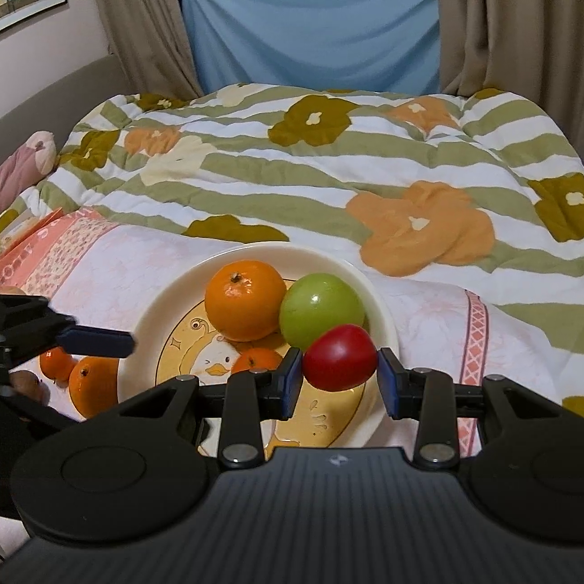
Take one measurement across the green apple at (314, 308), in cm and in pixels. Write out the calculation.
Actual span ≈ 5.4 cm
Opposite edges: (279, 324), (354, 291)
Apparent span = √((354 − 279)² + (324 − 291)²) = 82 px
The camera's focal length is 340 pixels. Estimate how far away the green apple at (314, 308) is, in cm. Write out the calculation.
Distance from the camera = focal length × actual span ÷ apparent span = 340 × 5.4 ÷ 82 = 22.4 cm
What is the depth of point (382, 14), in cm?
100.3
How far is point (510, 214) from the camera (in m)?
0.564
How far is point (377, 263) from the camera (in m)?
0.549
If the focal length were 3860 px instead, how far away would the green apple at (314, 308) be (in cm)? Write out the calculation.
Distance from the camera = focal length × actual span ÷ apparent span = 3860 × 5.4 ÷ 82 = 254.2 cm
